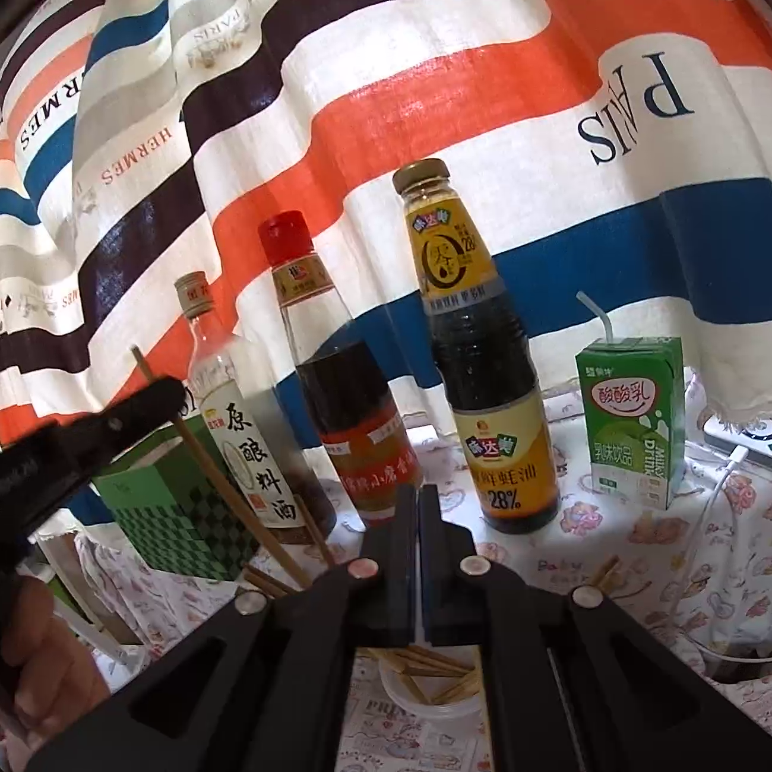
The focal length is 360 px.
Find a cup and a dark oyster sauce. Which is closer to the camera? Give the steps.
Cup: at (432, 703), depth ≈ 17.1 cm
Dark oyster sauce: at (474, 369), depth ≈ 19.8 cm
Comparison: 17.1 < 19.8
Closer: cup
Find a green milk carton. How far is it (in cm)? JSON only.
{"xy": [632, 415], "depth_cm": 19.5}
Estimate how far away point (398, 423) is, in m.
0.262
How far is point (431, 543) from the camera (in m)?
0.090
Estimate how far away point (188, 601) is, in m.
0.365
